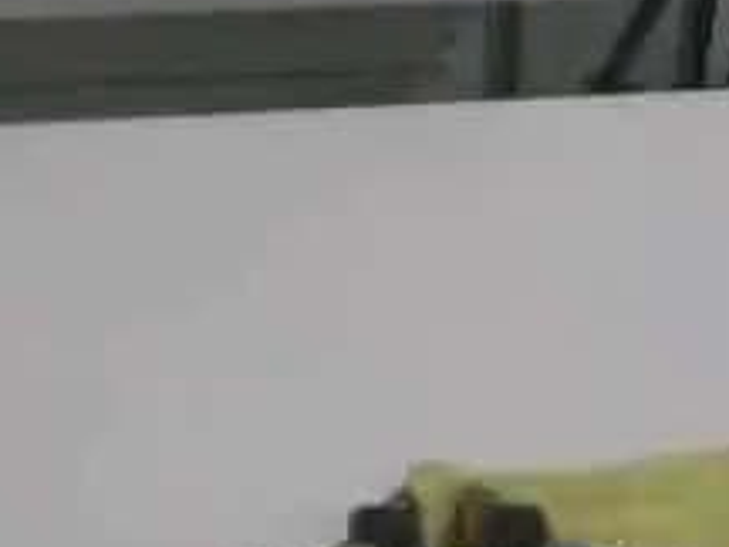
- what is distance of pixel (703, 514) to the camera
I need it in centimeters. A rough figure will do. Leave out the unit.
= 24
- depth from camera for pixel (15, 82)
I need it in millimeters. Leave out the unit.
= 1170
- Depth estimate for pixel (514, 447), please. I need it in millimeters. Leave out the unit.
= 257
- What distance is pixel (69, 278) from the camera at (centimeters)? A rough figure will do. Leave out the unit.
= 32
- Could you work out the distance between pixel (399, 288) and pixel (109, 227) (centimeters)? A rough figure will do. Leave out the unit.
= 9
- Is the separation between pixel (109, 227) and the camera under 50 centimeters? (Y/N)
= Y.
